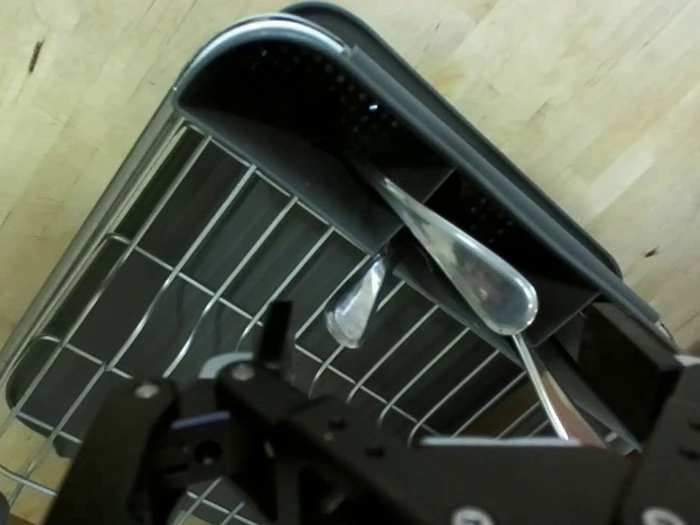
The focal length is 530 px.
[request] Tell me the distance from the viewpoint to pixel 433,485. I need it in mm. No need to be exact.
[reply] 75
[request] What's the camera's distance to pixel 537,481? I need it in mm. No need to be exact.
[reply] 88
[request] Tell me the distance between pixel 83,85 and pixel 240,303. I need it in mm. No need to be exact.
[reply] 171
[request] Estimate how far from the lens pixel 15,185 is. I need it in mm. No need to be exact.
[reply] 360
[request] Next, the distance between pixel 15,185 and pixel 376,359. I need it in mm. No need to be exact.
[reply] 278
